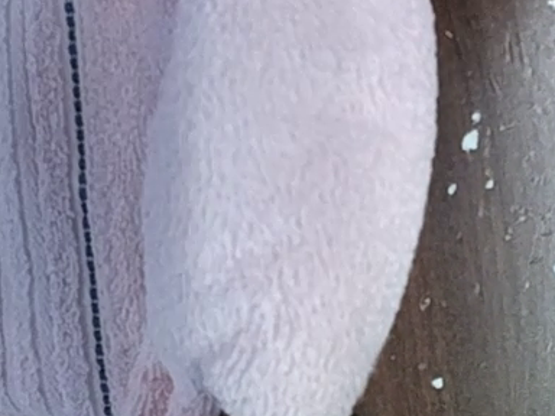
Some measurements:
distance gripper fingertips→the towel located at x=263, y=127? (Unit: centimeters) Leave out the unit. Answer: 6.2
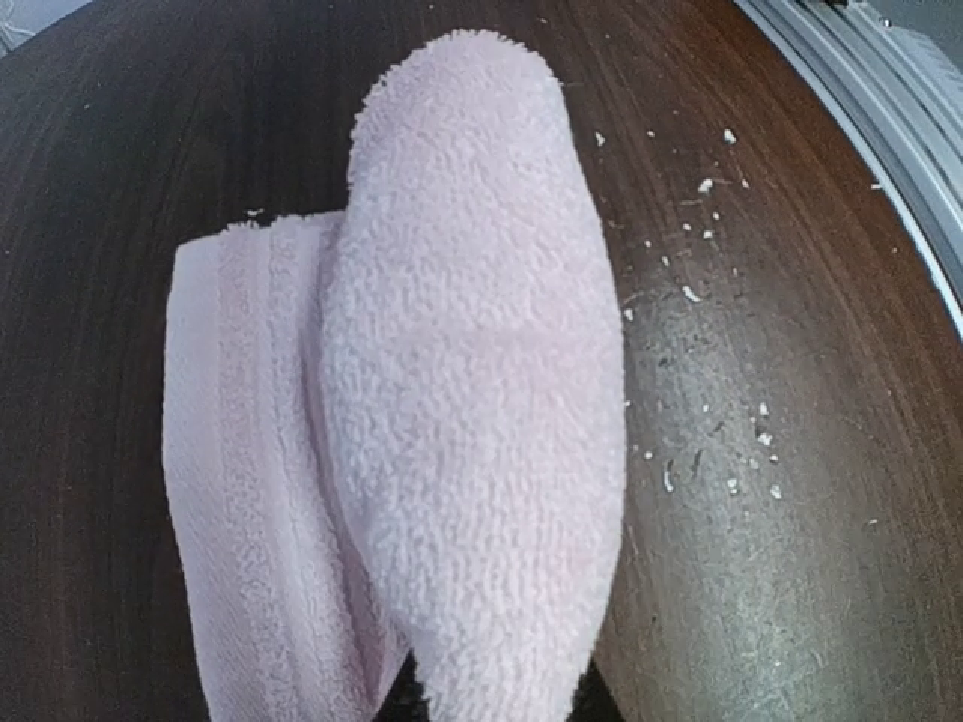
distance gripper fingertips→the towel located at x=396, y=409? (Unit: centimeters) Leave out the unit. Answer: 5.5
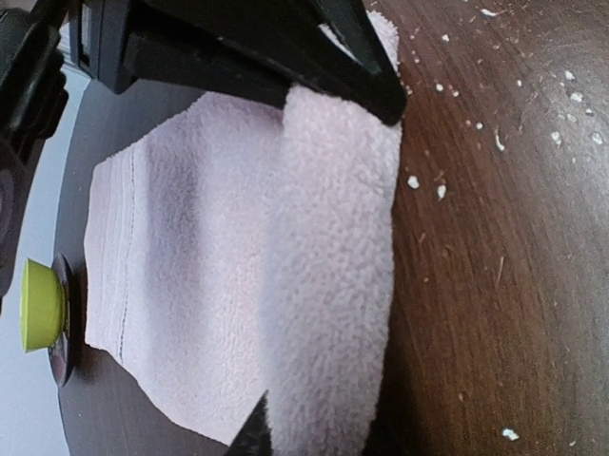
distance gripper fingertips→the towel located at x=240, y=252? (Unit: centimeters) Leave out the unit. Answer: 6.0
